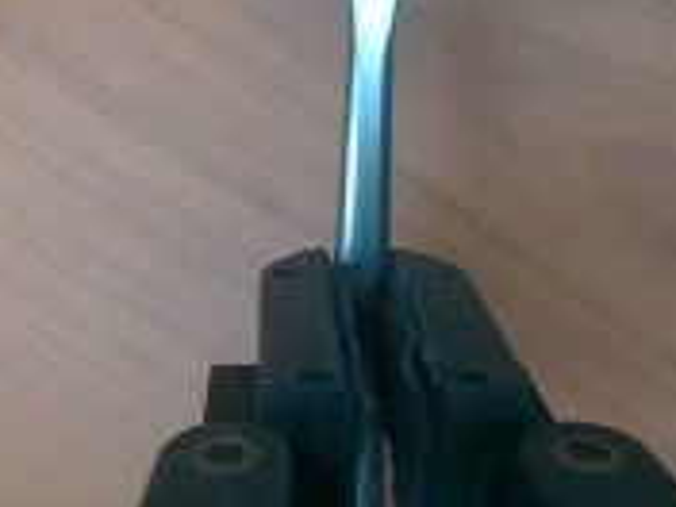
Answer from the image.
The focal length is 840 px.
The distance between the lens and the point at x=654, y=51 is 118 mm.
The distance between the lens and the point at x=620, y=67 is 119 mm.
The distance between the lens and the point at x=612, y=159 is 121 mm.
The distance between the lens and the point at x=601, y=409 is 127 mm.
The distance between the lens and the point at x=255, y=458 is 70 mm.
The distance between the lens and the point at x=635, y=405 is 126 mm.
